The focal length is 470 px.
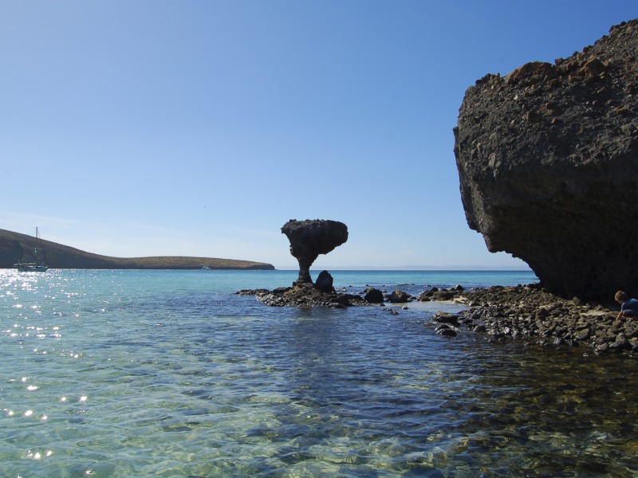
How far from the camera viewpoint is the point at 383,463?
8336 millimetres

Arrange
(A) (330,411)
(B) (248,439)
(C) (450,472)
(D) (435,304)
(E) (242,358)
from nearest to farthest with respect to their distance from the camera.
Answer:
(C) (450,472)
(B) (248,439)
(A) (330,411)
(E) (242,358)
(D) (435,304)

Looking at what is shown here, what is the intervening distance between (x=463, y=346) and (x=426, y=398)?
29.2 feet

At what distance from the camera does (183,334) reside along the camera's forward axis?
24.6 meters

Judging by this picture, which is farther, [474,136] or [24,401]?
[474,136]

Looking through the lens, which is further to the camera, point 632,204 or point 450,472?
point 632,204

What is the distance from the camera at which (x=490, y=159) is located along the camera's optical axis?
2681 cm

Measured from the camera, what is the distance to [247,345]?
21078 mm

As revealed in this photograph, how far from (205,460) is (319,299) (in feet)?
121

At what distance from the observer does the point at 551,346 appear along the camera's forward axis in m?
19.6

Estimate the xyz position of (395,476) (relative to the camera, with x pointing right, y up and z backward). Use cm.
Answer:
(127, -393, -780)

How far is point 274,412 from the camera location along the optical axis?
11.2 meters

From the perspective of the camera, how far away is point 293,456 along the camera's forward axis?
28.2 ft

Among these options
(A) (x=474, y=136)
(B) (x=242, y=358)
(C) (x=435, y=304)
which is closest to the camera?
(B) (x=242, y=358)

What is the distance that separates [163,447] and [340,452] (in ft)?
11.0

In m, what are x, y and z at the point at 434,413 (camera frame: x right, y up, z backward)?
(2.72, -4.11, -11.13)

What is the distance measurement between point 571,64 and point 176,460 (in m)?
28.1

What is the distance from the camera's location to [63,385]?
13398 mm

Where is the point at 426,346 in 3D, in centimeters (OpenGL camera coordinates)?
(468, -471, -2058)

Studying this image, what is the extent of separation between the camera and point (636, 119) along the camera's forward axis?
73.3ft

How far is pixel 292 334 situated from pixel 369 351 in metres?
6.63

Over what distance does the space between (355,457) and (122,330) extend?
810 inches

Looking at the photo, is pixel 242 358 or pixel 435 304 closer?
pixel 242 358
